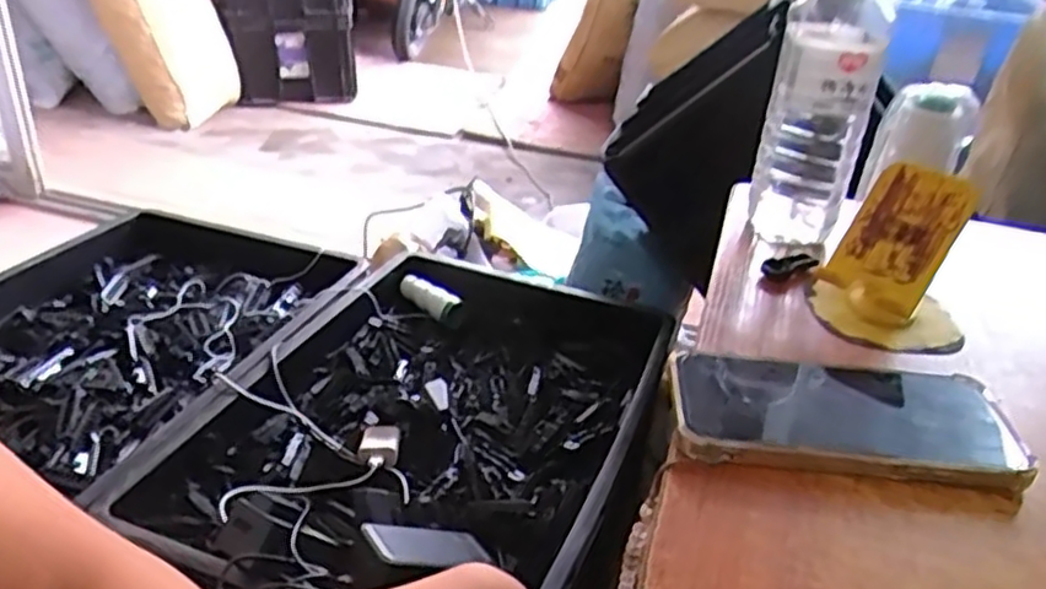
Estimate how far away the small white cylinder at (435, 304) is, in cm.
111.2
